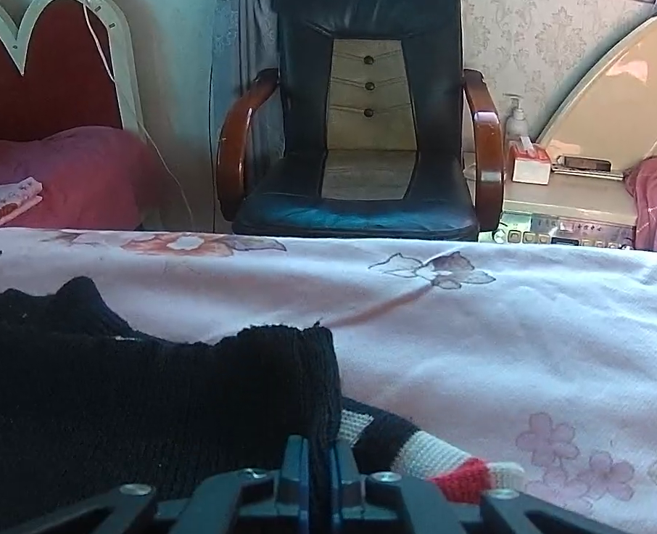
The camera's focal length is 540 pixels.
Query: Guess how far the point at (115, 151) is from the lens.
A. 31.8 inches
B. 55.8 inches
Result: B
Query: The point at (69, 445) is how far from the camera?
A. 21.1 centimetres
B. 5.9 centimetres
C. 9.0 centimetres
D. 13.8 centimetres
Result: D
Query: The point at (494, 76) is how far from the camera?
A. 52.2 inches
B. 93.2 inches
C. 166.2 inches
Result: A
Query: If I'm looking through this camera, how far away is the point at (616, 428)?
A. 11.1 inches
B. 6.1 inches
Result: B
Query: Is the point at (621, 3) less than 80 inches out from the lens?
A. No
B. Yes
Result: B
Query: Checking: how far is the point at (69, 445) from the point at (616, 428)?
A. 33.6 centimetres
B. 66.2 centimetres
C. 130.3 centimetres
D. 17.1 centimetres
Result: D
